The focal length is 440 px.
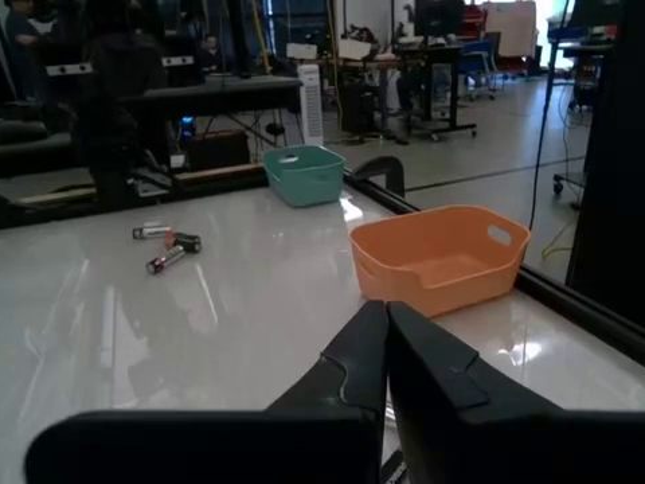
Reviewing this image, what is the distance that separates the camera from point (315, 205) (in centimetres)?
65.5

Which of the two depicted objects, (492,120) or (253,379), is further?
(492,120)

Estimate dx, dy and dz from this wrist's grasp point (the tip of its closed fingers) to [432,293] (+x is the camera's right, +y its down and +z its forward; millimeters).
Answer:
(74, 23, 244)

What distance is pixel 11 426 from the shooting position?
0.30 meters

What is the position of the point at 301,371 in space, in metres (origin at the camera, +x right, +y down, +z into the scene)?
(-0.015, 0.097, 0.326)

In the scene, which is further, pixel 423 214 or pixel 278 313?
pixel 423 214

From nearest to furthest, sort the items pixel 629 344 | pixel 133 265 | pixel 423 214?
pixel 629 344 < pixel 423 214 < pixel 133 265

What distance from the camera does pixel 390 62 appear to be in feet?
14.36

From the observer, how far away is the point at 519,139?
4253 millimetres

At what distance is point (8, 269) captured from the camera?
1.702 feet

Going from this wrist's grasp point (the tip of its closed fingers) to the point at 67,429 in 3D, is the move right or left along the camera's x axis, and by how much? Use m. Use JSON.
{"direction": "left", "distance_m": 0.035}

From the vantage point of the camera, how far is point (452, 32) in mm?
4108

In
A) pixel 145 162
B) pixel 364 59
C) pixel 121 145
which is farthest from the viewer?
pixel 364 59

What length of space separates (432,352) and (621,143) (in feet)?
4.88

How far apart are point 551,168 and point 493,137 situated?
1144mm

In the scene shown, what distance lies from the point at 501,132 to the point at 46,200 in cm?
461.9

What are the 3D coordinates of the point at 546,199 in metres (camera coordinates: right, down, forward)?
(1.473, -0.279, 2.795)

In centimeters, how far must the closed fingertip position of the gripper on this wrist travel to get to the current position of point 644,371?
29.3

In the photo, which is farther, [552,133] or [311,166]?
[552,133]

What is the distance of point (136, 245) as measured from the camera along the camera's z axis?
56.3 cm

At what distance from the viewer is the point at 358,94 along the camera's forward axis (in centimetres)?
450.2

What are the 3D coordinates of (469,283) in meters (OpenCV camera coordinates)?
(0.124, 0.034, 0.361)

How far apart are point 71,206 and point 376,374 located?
71.9 cm

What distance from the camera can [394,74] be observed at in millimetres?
4607

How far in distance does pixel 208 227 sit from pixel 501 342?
409 mm

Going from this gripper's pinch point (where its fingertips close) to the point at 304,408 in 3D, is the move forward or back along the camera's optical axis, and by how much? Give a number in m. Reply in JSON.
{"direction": "back", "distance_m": 0.051}

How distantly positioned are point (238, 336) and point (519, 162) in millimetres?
3740
